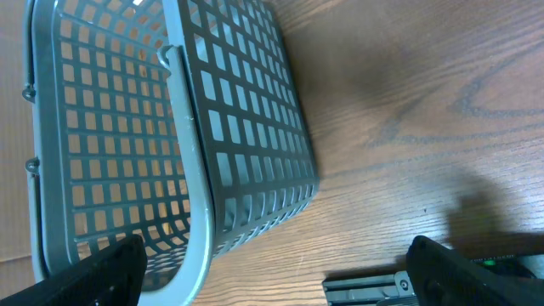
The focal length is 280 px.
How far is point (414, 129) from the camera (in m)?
0.350
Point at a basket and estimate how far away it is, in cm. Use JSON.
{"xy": [218, 116], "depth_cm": 20.1}
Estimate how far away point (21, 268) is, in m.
0.481
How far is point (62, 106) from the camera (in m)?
0.300
